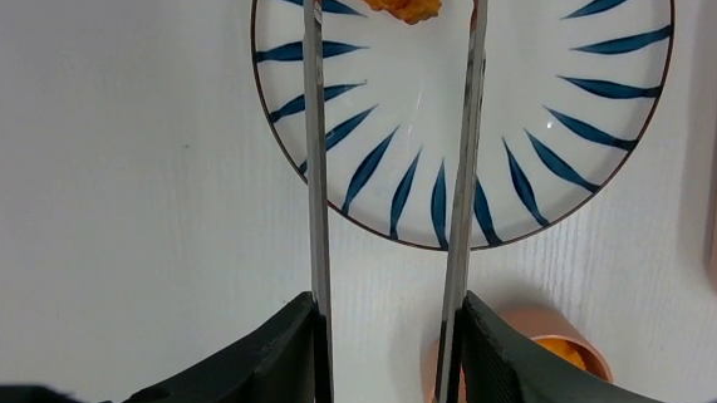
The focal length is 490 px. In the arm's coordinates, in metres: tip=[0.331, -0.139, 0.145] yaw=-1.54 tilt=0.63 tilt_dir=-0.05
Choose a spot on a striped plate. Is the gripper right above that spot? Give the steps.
Striped plate: pixel (579, 44)
Where the gripper would land: (377, 226)
Error right in the picture ≈ 0.103 m
Error up in the picture ≈ 0.091 m
Picture right, in the arm's axes = (cos(yaw), sin(yaw)) = (cos(-1.54), sin(-1.54)) = (0.031, -1.000)
Picture up, in the arm's axes = (-sin(yaw), cos(yaw)) = (1.000, 0.031)
Move = error right × picture right + error up × picture up = 0.103 × (0.031, -1.000) + 0.091 × (1.000, 0.031) = (0.094, -0.100) m
Target = tip + move = (0.331, -0.139) + (0.094, -0.100) = (0.425, -0.239) m
Length of the move = √(0.094² + (-0.100)²) = 0.137 m
Lined up (within 0.02 m)? 0.137 ≥ 0.02, so no
